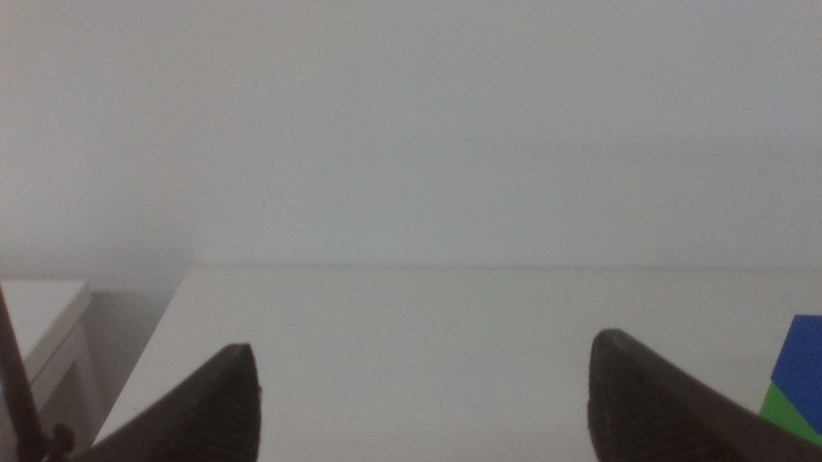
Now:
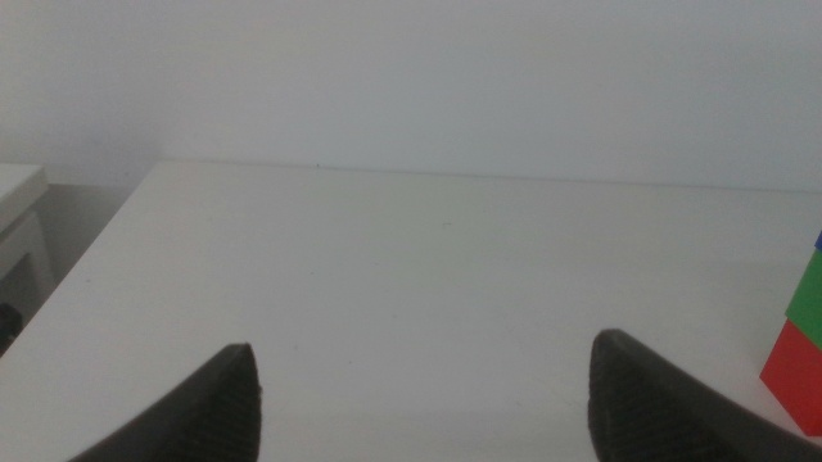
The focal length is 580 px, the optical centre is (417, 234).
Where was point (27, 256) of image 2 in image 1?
[74, 365]
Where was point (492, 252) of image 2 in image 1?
[500, 354]
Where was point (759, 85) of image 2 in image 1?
[745, 176]
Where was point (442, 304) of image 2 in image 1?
[454, 417]
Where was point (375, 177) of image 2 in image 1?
[389, 273]
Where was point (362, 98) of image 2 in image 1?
[375, 205]
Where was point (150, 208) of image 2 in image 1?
[186, 322]
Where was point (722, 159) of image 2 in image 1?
[715, 242]
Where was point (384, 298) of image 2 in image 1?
[401, 412]
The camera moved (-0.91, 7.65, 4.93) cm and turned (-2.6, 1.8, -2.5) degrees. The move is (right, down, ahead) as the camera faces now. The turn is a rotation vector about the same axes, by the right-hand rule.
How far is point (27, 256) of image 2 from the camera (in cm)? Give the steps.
Same point in image 1: (74, 365)
Lens distortion: small
Corrected for the turn = (74, 365) rotated by (2.6, -1.8, 2.5) degrees = (47, 324)
Shift in y = 324 − 256 = 68 px
Pixels from centre = 324 − 234 = 90 px
Depth = (focal length × move down − pixels from centre × move ahead) / shift = (580 × 7.65 − 90 × 4.93) / 68 = (4437 − 443.7) / 68 = 3993.3 / 68 = 58.7 cm
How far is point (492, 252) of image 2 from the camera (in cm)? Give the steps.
Same point in image 1: (500, 354)
Lens distortion: small
Corrected for the turn = (500, 354) rotated by (2.6, -1.8, 2.5) degrees = (476, 329)
Shift in y = 329 − 252 = 77 px
Pixels from centre = 329 − 234 = 95 px
Depth = (focal length × move down − pixels from centre × move ahead) / shift = (580 × 7.65 − 95 × 4.93) / 77 = (4437 − 468.35) / 77 = 3968.65 / 77 = 51.5 cm
